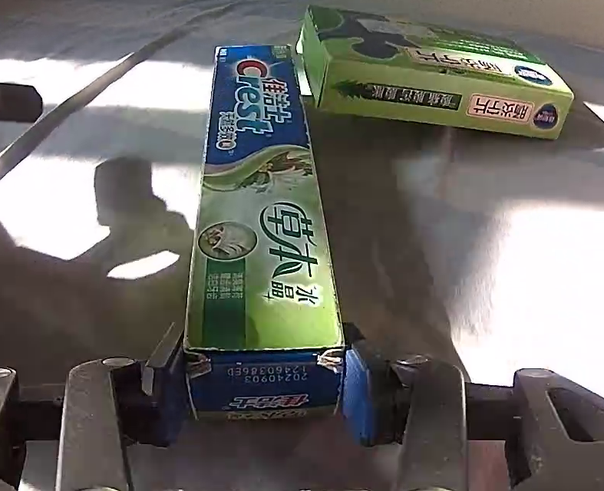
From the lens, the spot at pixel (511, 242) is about 0.208 m away.
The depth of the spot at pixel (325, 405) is 0.135 m.
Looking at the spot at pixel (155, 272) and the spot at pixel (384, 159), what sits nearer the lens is the spot at pixel (155, 272).
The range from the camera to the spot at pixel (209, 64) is 0.348 m.
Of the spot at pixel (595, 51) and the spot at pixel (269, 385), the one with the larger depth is the spot at pixel (595, 51).
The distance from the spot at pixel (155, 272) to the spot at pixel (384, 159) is 0.114 m.
